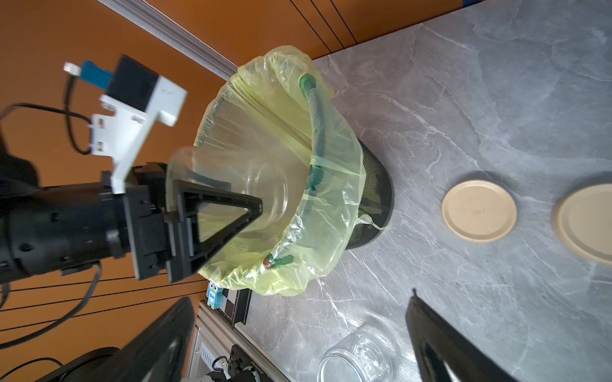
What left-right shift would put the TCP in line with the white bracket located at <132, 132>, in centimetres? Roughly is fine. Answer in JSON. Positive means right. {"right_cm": -13}
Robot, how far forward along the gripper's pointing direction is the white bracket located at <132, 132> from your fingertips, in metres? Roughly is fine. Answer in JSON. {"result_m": 0.10}
